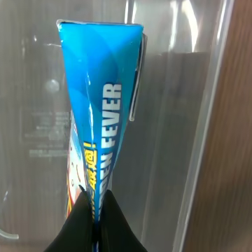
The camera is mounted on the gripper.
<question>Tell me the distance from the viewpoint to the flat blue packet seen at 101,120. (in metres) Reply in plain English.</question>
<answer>That's 0.067 metres.</answer>
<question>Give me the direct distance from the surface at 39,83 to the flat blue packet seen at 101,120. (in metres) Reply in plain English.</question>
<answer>I'd say 0.124 metres.</answer>
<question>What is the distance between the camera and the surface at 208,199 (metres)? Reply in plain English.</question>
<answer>About 0.267 metres from the camera.</answer>
